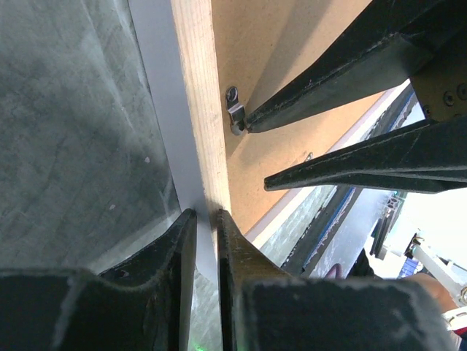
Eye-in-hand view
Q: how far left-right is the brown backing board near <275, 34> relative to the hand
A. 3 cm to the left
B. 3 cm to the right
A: B
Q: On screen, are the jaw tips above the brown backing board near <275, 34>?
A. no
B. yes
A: A
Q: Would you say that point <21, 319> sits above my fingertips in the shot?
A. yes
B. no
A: B
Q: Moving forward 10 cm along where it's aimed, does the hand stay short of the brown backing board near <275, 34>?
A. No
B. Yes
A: A
